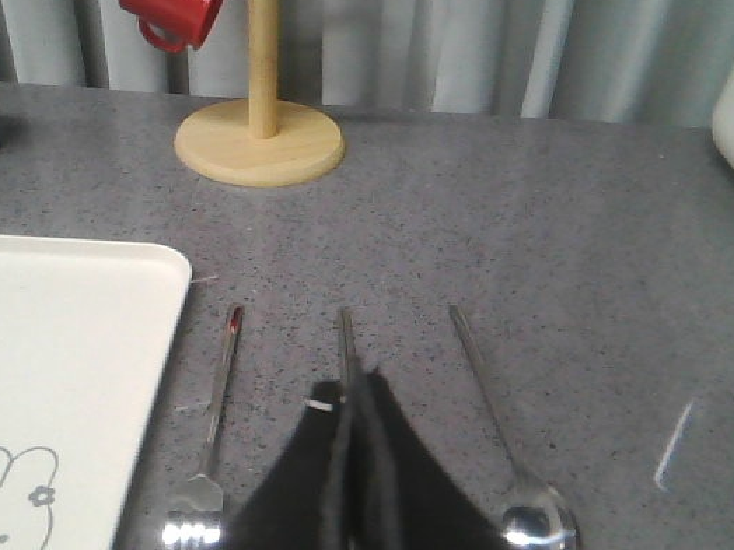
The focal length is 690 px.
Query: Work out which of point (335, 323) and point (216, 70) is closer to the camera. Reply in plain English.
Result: Weighing point (335, 323) against point (216, 70) for camera distance, the nearer is point (335, 323).
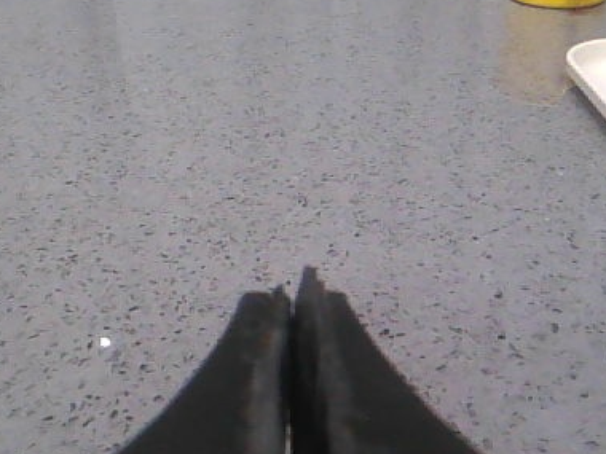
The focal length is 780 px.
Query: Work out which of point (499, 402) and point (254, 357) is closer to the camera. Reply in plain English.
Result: Weighing point (499, 402) against point (254, 357) for camera distance, the nearer is point (254, 357).
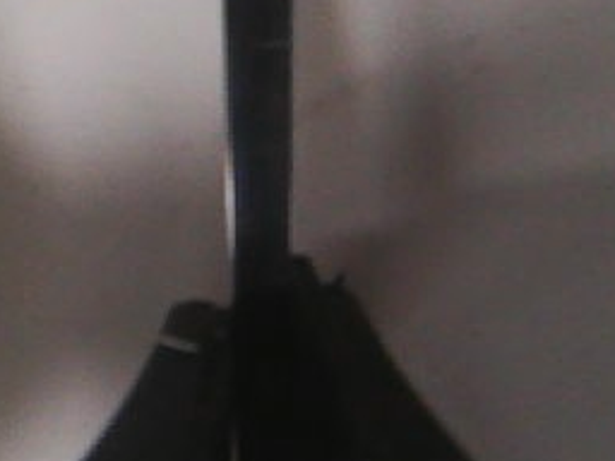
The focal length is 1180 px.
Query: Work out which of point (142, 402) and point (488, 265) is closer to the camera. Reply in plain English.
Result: Weighing point (142, 402) against point (488, 265) for camera distance, the nearer is point (142, 402).
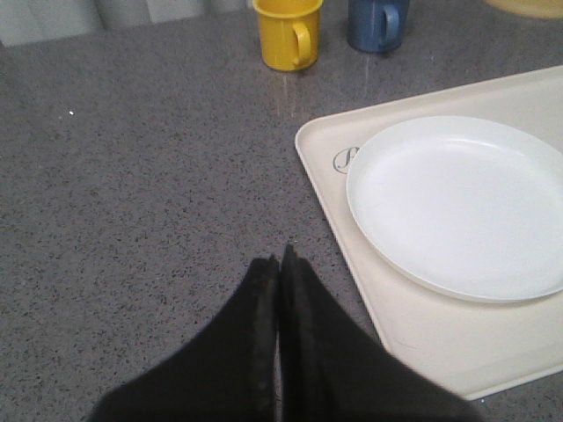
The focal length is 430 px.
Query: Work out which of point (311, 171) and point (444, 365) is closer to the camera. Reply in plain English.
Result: Weighing point (311, 171) against point (444, 365) for camera distance, the nearer is point (444, 365).
